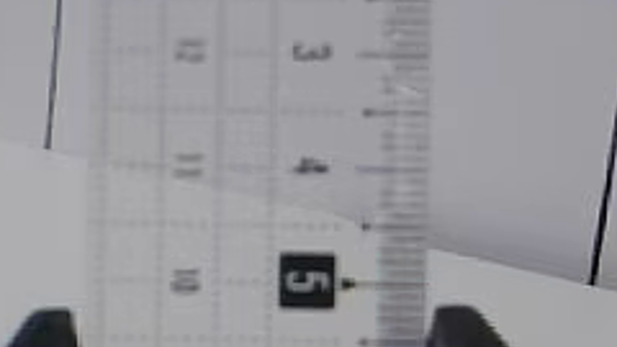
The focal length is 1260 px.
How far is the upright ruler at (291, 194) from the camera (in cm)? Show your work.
Actual size ≈ 3.1 cm
Edge pixels: (88, 190), (427, 197)
Size in the image = sqrt((427 - 88)^2 + (197 - 190)^2) = 339 px
Depth = focal length * actual size / size in the image = 1260 * 3.1 / 339 = 11.5 cm
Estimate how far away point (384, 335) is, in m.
0.108
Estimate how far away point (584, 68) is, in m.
0.769
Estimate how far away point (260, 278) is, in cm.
10.9
